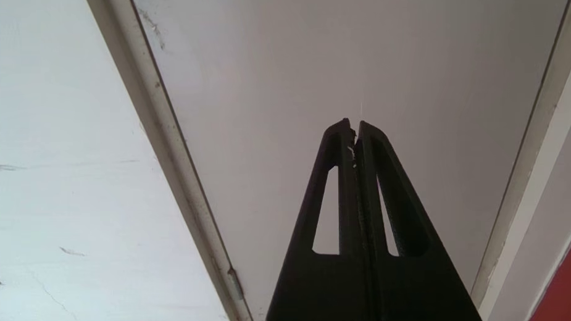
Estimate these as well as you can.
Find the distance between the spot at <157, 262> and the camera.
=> 81.6 cm
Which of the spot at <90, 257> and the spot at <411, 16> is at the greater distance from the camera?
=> the spot at <90, 257>
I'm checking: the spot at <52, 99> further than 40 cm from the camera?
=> yes
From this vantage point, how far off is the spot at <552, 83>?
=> 52.5 cm
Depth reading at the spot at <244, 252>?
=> 82.5 cm
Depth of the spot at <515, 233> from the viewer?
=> 70.4 cm
